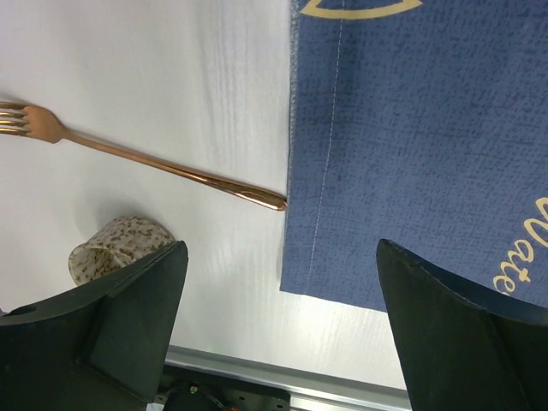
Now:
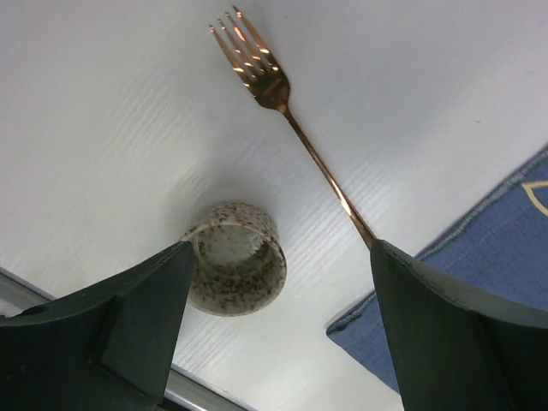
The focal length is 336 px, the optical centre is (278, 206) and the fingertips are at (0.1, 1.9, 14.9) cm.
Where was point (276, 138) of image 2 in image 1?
[92, 160]
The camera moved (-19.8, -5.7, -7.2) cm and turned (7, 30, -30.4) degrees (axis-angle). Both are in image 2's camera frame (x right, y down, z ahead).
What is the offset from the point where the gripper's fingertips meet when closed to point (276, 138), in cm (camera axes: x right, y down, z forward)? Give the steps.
Same point in image 1: (92, 160)
Lens distortion: small
With the camera's turn undone = (92, 160) rotated by (-7, -30, 30.4) degrees = (-162, -13)
Disparity in x = -162 - 276 = -438 px
Pixels from centre = -162 - 278 = -440 px
Depth = (focal length × move right - pixels from centre × move ahead) / disparity = (336 × (-19.8) - (-440) × (-7.2)) / (-438) = (-6652.8 - 3168) / (-438) = -9820.8 / (-438) = 22.4 cm
Right of the camera = (x - centre x) × depth / focal length = (276 - 278) × 22.4 / 336 = -0.1 cm
Down from the camera = (y - centre y) × depth / focal length = (138 - 206) × 22.4 / 336 = -4.5 cm
From the fingertips = (right, down, depth) - fingertips = (-0.1, -4.5, 22.4) - (0.1, 1.9, 14.9) = (-0.2, -6.4, 7.5) cm
Would closing now pinch that exact spot? no
